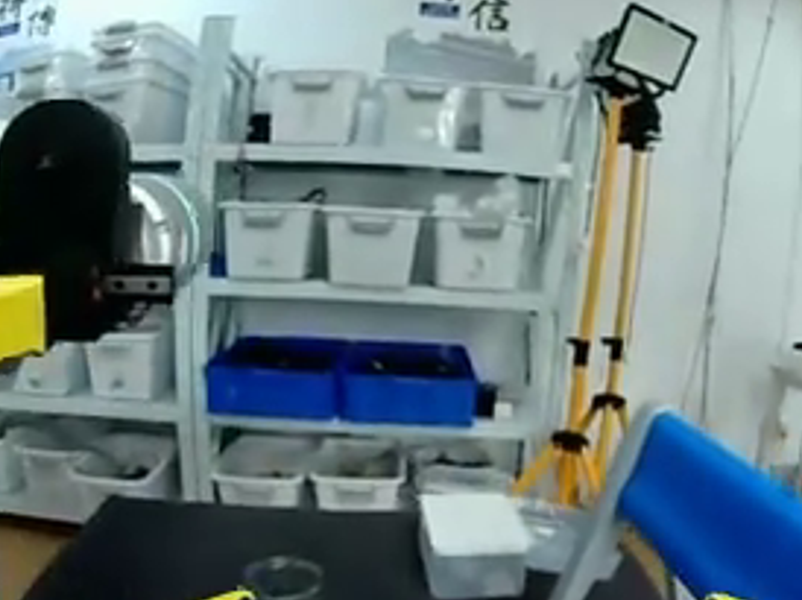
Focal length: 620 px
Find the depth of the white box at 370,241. 1.7 m
